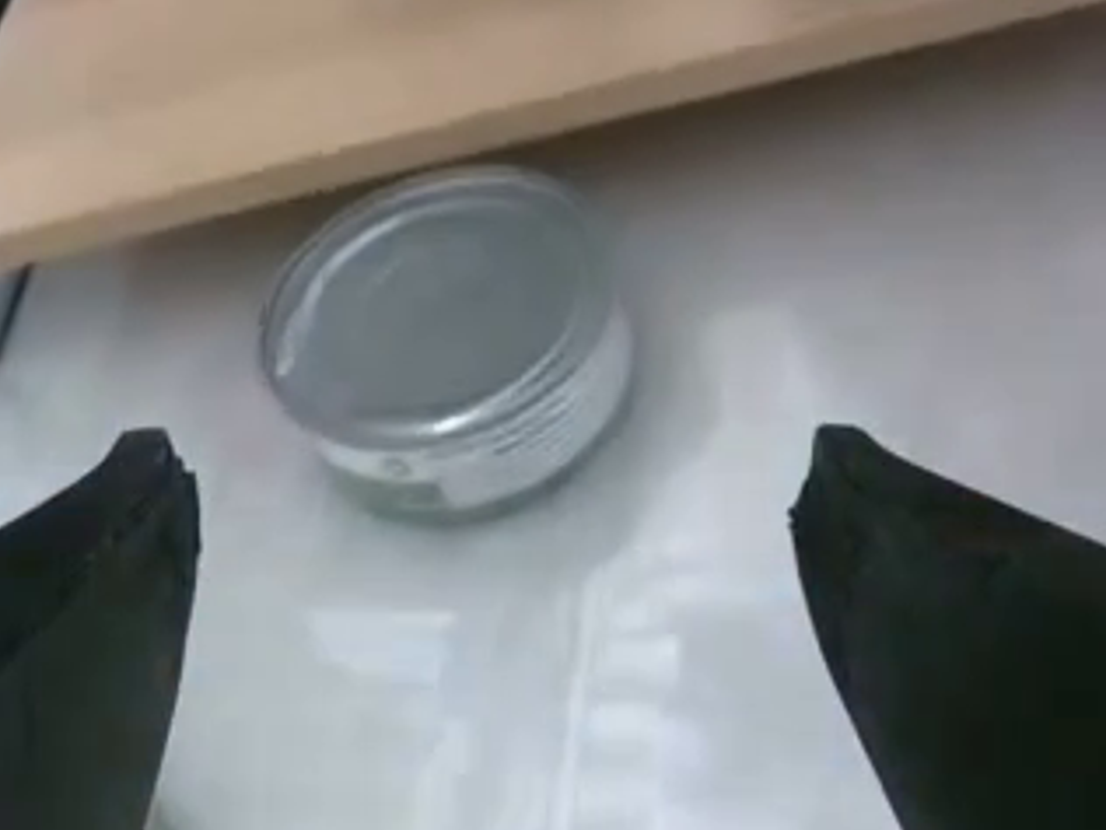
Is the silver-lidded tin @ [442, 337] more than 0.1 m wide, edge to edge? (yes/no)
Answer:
no
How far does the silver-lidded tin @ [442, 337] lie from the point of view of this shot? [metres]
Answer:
0.260 m
